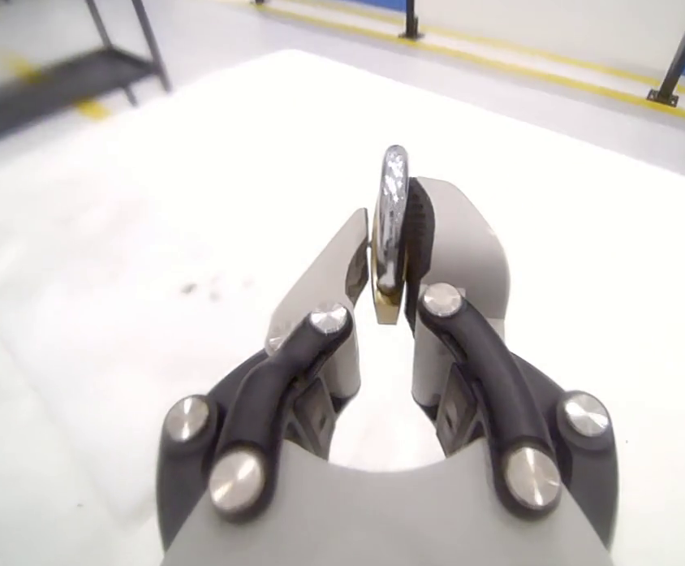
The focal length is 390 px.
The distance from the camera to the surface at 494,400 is 7 cm.
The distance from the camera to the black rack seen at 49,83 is 110 cm.
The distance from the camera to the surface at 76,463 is 26 cm.
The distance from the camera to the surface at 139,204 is 40 cm.
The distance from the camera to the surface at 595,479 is 7 cm.
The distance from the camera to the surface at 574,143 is 40 cm.
